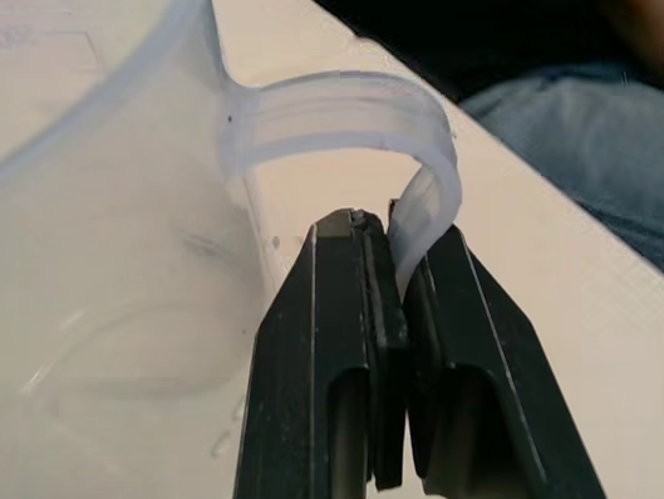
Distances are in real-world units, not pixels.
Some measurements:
how far away is the point at <447, 143> from the point at <374, 317>
Round it.
Answer: 3 centimetres.
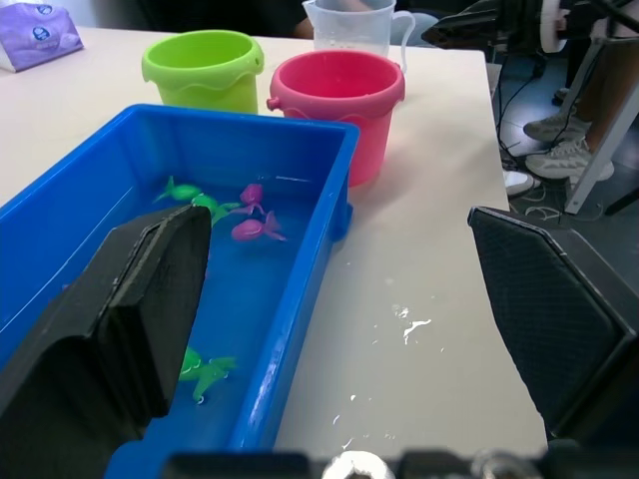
how far away is the point at <81, 235> from the point at <380, 130>
Round it.
Answer: 24 centimetres.
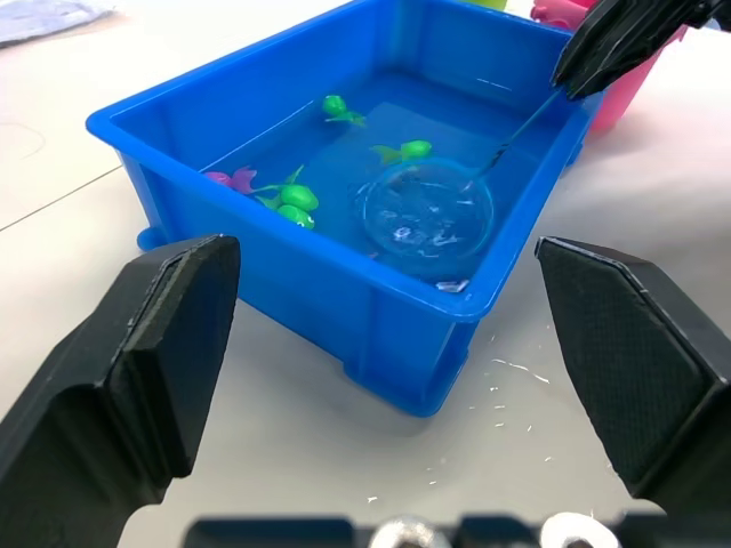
how far away is the point at <683, 314> from the point at <637, 27>
Round it.
Answer: 21 centimetres.
